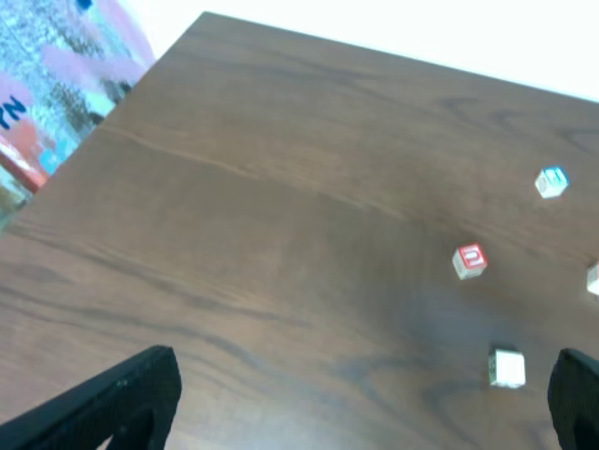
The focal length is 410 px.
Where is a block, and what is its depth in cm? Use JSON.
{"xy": [471, 263], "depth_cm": 50.8}
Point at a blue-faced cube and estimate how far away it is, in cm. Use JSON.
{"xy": [553, 180], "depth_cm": 57.9}
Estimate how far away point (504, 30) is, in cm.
66.9
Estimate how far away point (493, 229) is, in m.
0.568
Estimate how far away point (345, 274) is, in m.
0.525
